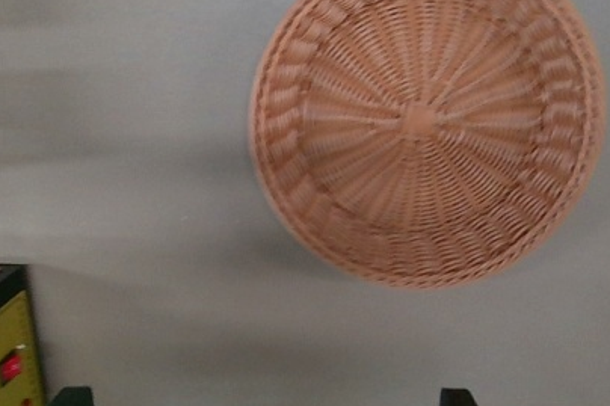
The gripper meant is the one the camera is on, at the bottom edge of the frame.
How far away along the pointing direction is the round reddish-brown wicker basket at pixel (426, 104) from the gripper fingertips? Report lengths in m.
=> about 0.377 m
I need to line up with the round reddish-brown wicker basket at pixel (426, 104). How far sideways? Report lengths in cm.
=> right 11.3 cm
